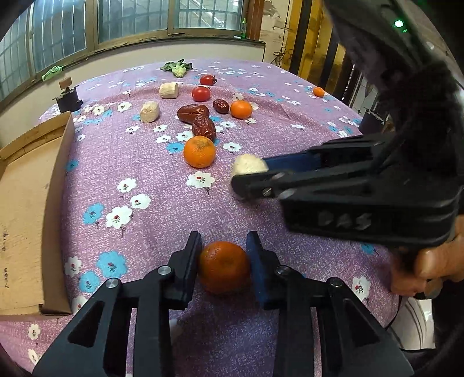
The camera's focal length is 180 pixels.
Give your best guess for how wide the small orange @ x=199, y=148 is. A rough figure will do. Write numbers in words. three centimetres
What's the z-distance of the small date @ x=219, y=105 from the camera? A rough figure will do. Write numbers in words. twenty-five centimetres
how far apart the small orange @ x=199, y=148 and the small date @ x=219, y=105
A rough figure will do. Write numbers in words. thirteen centimetres
